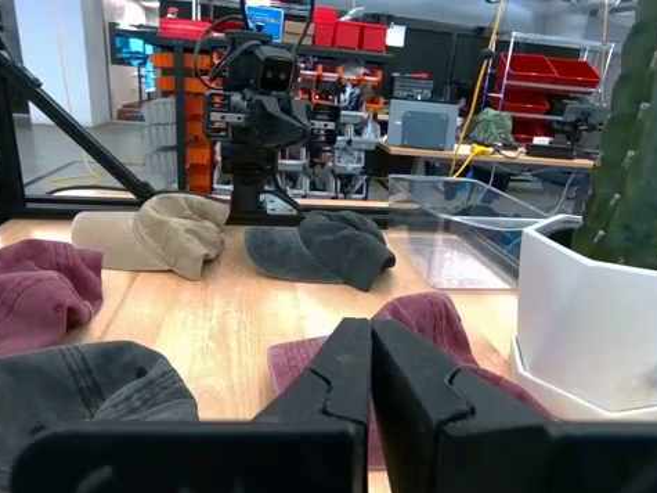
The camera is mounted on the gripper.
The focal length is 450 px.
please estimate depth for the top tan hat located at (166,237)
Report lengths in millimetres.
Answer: approx. 536 millimeters
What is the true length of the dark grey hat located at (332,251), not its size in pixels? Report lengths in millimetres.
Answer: approx. 196 millimeters
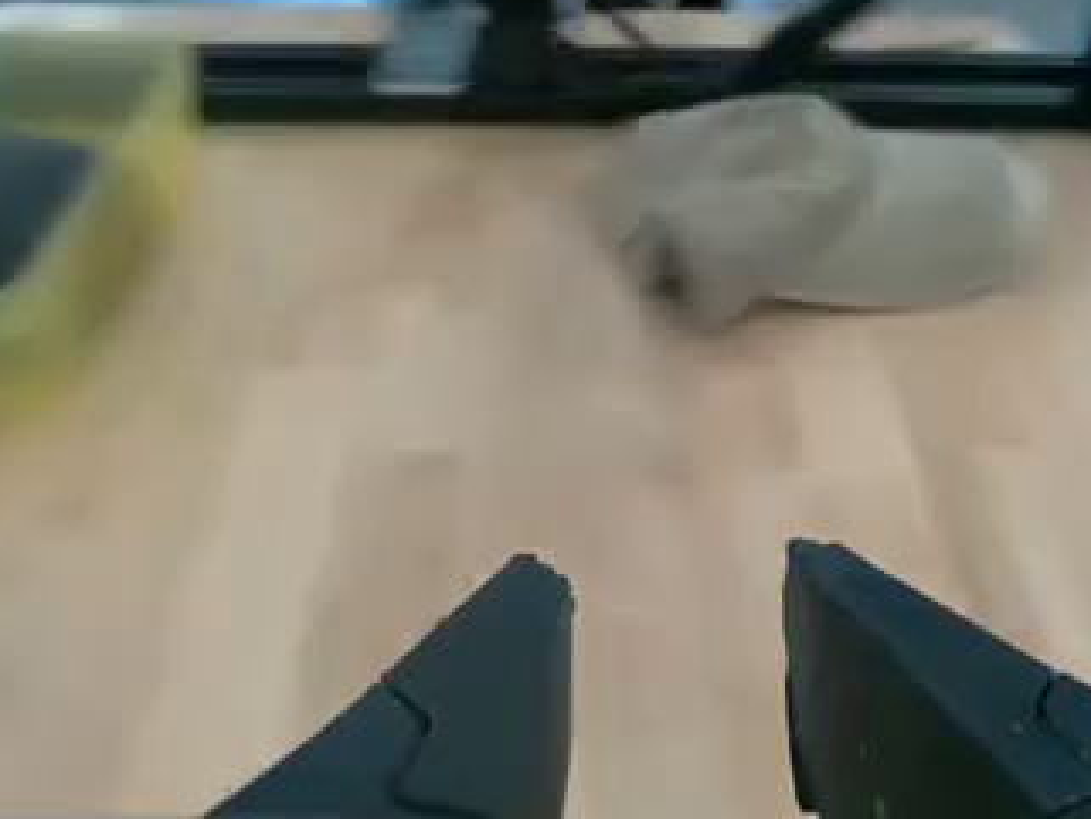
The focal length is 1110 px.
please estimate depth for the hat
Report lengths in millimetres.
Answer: approx. 517 millimeters
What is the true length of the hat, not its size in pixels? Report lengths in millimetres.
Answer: approx. 234 millimeters
